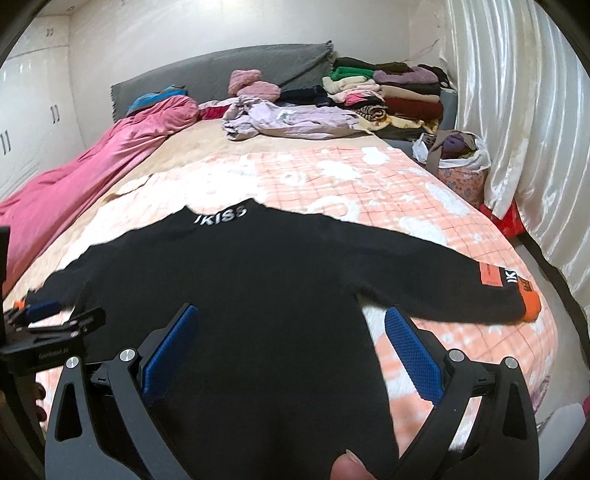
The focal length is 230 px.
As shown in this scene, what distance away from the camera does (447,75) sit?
4.148 ft

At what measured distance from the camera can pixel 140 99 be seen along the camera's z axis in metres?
1.392

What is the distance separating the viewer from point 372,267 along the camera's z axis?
10.83 inches

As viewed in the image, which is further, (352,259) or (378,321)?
(352,259)

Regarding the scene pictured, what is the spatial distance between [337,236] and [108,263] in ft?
1.255

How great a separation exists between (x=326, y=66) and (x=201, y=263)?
2087 mm

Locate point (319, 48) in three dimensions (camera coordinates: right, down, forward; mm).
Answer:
(228, -1716, 1507)

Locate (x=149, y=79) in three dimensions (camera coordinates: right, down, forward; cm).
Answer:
(-135.9, -151.9, 141.4)

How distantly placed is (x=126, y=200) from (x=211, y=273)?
1.514 ft

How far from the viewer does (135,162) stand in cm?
79.7

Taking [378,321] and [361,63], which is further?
[361,63]

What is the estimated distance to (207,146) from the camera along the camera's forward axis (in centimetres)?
84.1

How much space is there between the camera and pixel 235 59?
1483 mm

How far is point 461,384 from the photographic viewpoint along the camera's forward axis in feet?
0.151

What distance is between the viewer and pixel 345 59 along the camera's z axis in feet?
4.345

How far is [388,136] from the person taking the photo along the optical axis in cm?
143.7

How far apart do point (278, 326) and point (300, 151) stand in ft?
1.948

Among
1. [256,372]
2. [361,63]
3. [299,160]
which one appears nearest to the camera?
[256,372]

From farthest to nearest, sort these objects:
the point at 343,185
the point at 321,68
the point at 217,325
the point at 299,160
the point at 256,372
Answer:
the point at 321,68 → the point at 299,160 → the point at 343,185 → the point at 217,325 → the point at 256,372

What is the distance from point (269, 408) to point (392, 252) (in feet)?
0.810

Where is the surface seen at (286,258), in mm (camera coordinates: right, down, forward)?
(-12, 25, 302)

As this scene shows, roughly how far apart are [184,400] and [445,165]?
1576 millimetres

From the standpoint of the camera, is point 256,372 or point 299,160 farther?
point 299,160
